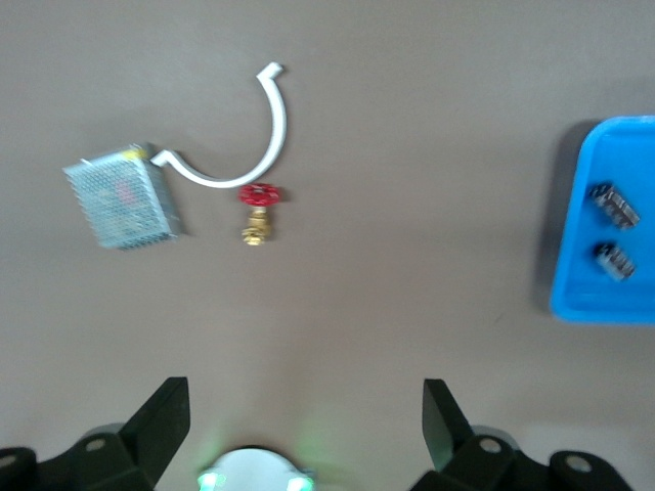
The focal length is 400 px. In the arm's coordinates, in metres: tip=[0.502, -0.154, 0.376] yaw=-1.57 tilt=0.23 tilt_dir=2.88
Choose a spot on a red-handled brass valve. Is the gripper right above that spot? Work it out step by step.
Red-handled brass valve: pixel (260, 196)
Spot straight below the gripper: (339, 208)
Error right in the image ≈ -0.096 m
Error up in the image ≈ 0.023 m
Image right, in the arm's axes = (cos(yaw), sin(yaw)) = (cos(-1.57), sin(-1.57)) = (0.001, -1.000)
Image up, in the arm's axes = (-sin(yaw), cos(yaw)) = (1.000, 0.001)
Move = error right × image right + error up × image up = -0.096 × (0.001, -1.000) + 0.023 × (1.000, 0.001) = (0.023, 0.096) m
Goal = tip + move = (0.502, -0.154) + (0.023, 0.096) = (0.525, -0.058) m
Distance to move = √(0.023² + 0.096²) = 0.099 m
Lined up (within 0.02 m)? 0.099 ≥ 0.02, so no
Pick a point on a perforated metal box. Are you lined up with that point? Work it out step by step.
Perforated metal box: pixel (121, 189)
Spot straight below the gripper: (339, 208)
Error right in the image ≈ -0.275 m
Error up in the image ≈ 0.034 m
Image right, in the arm's axes = (cos(yaw), sin(yaw)) = (cos(-1.57), sin(-1.57)) = (0.001, -1.000)
Image up, in the arm's axes = (-sin(yaw), cos(yaw)) = (1.000, 0.001)
Move = error right × image right + error up × image up = -0.275 × (0.001, -1.000) + 0.034 × (1.000, 0.001) = (0.034, 0.275) m
Goal = tip + move = (0.502, -0.154) + (0.034, 0.275) = (0.536, 0.121) m
Distance to move = √(0.034² + 0.275²) = 0.277 m
Lined up (within 0.02 m)? 0.277 ≥ 0.02, so no
